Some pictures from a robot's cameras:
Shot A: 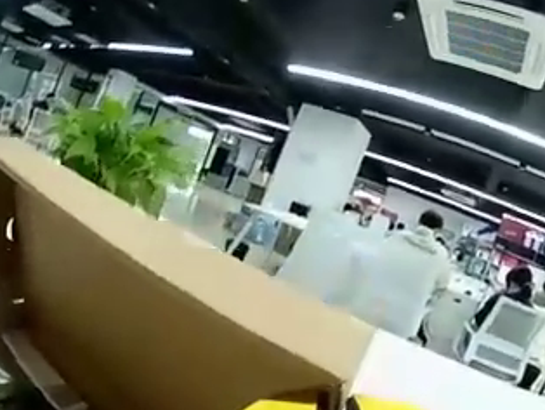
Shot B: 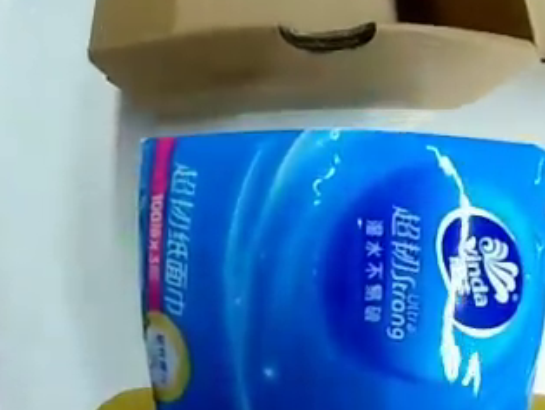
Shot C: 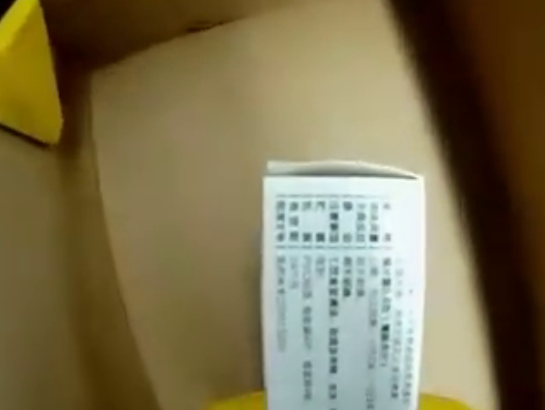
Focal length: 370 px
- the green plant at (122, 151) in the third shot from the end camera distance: 706 millimetres
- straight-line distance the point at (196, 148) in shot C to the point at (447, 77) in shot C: 99 millimetres
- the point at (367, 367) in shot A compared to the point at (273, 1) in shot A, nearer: the point at (367, 367) in shot A
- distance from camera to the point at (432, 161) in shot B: 58 millimetres
